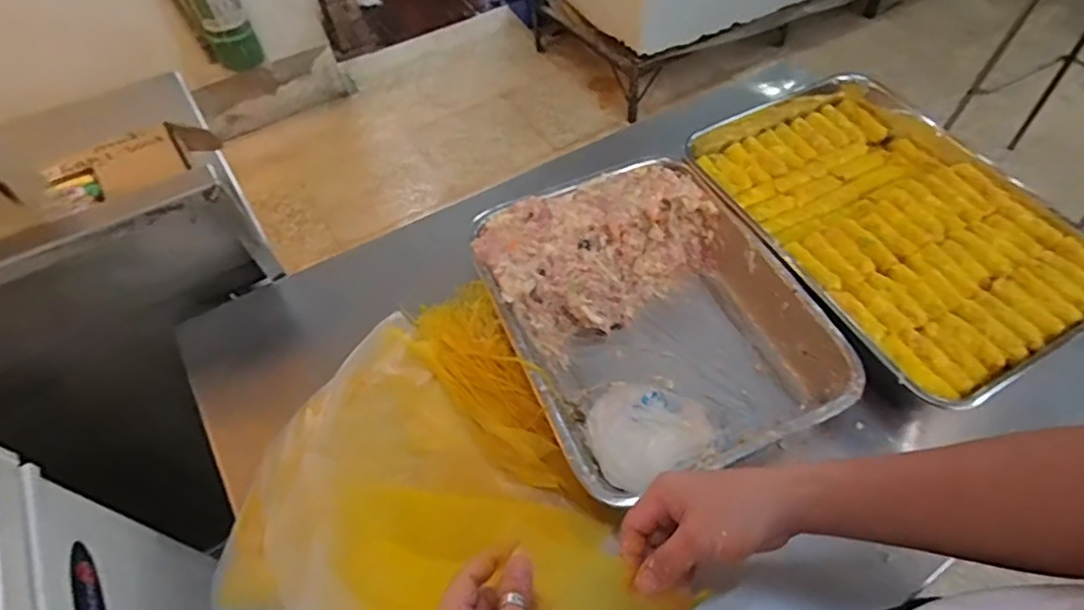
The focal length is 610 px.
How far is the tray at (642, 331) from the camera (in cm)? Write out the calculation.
Edge pixels: (590, 175), (729, 467)
True size: about 37.3 cm
Size in pixels = sqrt((729 - 590)^2 + (467 - 175)^2) = 323 px
Distance from the camera = focal length * true size / size in pixels = 610 * 37.3 / 323 = 70.4 cm
